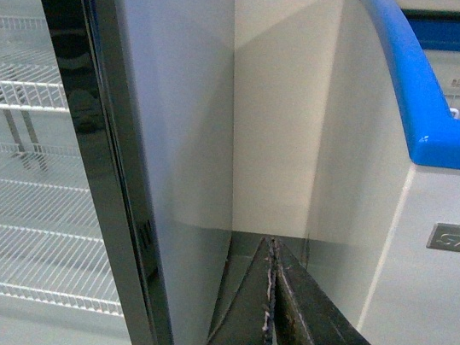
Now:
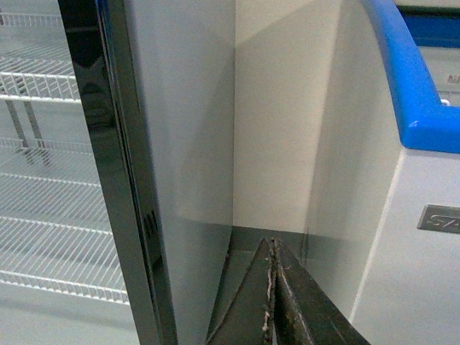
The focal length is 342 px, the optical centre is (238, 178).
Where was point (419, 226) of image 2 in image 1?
[428, 245]
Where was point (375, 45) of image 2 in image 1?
[379, 51]
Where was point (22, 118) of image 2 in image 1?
[18, 121]
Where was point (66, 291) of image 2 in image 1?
[60, 303]
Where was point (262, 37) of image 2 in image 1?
[262, 40]
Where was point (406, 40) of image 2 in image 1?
[413, 47]
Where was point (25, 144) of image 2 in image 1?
[21, 149]
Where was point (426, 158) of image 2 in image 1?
[437, 174]
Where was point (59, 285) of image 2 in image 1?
[53, 297]
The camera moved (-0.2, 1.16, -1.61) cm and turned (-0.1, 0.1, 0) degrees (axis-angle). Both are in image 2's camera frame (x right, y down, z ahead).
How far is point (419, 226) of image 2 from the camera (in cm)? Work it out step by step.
In image 1: (428, 245)
Lens distortion: small
Corrected for the turn = (428, 245) rotated by (0.1, -0.1, 0) degrees = (427, 244)
Disparity in y = 244 − 226 = 18 px
Pixels from centre = 244 − 178 = 66 px
Depth = (focal length × move down − pixels from centre × move ahead) / disparity = (342 × 1.16 − 66 × (-1.61)) / 18 = (396.72 − (-106.26)) / 18 = 502.98 / 18 = 27.9 cm
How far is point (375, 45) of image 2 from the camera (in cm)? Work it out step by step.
In image 1: (379, 51)
Lens distortion: small
Corrected for the turn = (379, 51) rotated by (0.1, -0.1, 0) degrees = (378, 50)
Disparity in y = 50 − 45 = 5 px, too small to triangulate
Depth by eye ≈ 36.4 cm
